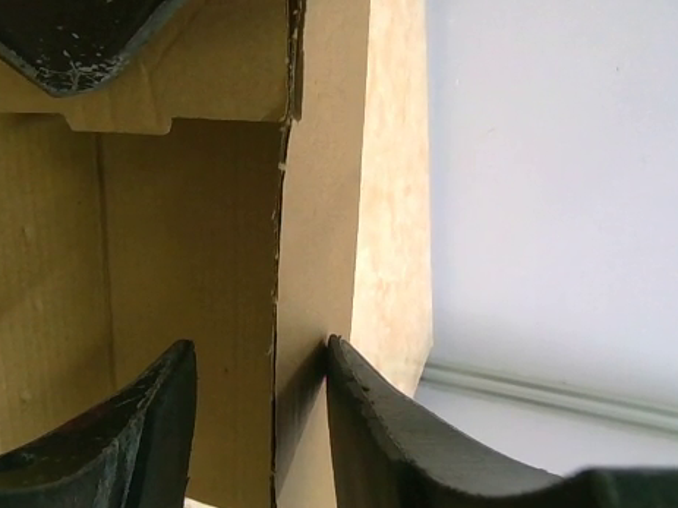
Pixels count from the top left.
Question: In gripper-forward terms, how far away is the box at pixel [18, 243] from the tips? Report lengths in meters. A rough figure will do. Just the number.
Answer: 0.03

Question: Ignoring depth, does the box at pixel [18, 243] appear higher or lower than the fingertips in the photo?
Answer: higher

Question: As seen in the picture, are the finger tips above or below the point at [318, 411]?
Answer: above

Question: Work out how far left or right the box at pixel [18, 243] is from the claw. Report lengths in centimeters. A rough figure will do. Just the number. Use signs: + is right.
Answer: -7

